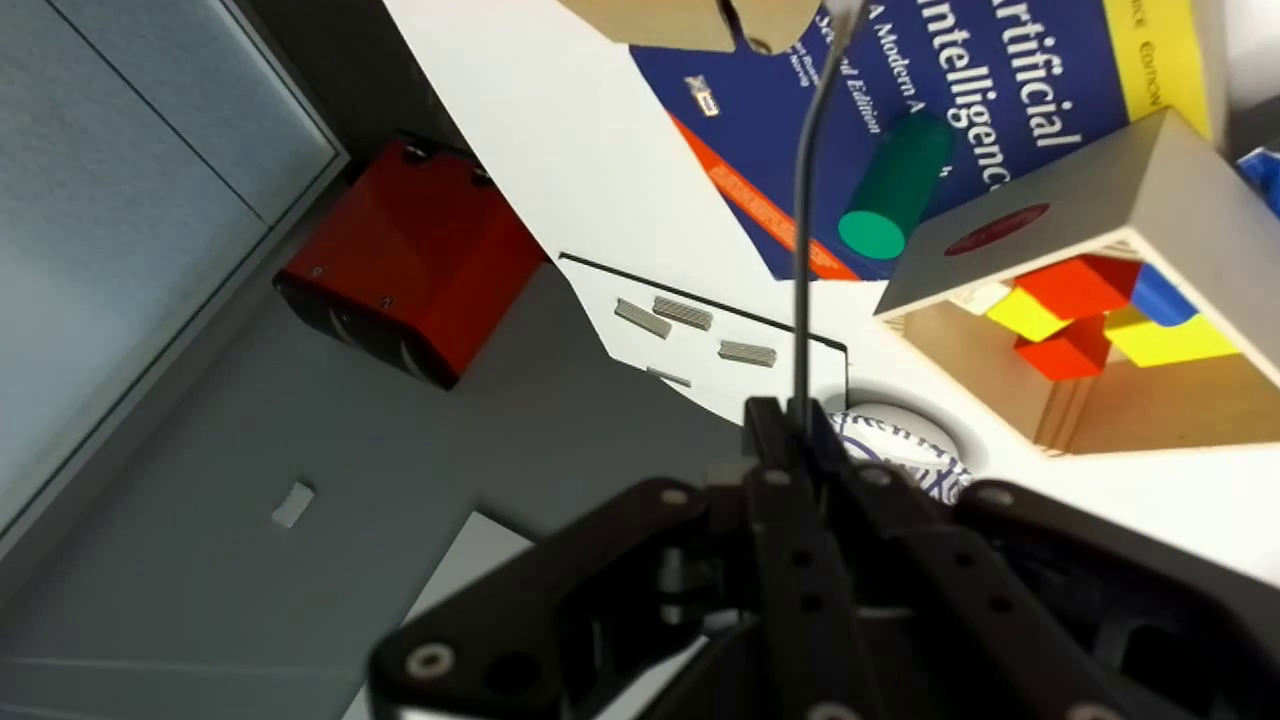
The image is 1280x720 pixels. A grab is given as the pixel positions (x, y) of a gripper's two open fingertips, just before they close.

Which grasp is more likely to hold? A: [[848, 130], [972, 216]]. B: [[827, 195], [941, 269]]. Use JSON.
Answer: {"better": "A", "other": "slips"}

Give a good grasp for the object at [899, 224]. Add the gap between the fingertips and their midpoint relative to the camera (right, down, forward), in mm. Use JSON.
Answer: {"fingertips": [[844, 162], [951, 208]], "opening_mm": 51, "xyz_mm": [113, -80, 328]}

